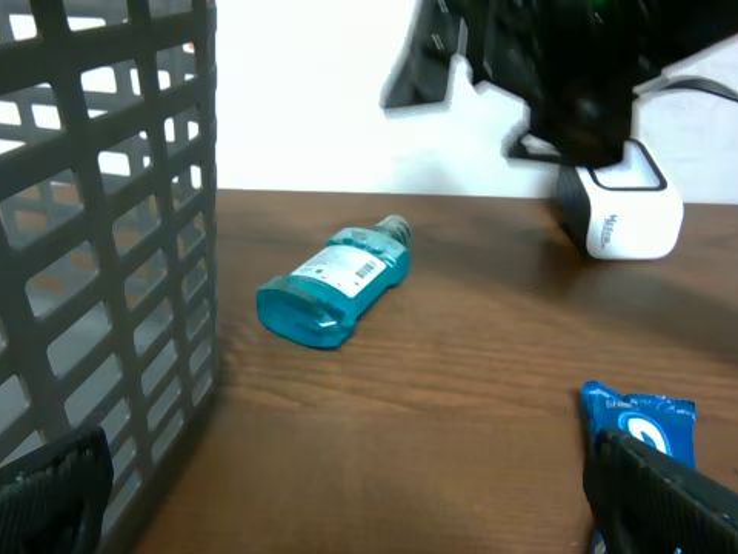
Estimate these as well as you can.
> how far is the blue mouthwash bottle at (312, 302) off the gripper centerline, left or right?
About 2.2 centimetres to the left.
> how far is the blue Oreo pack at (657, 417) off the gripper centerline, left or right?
About 17.9 centimetres to the right.
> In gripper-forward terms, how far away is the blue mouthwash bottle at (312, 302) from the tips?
Roughly 24.3 centimetres ahead of the tips.
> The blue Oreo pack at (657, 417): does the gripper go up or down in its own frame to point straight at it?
Move the gripper down.
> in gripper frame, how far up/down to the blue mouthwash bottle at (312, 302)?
You'd move 10.1 centimetres down.
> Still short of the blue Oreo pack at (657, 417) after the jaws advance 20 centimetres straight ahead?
no
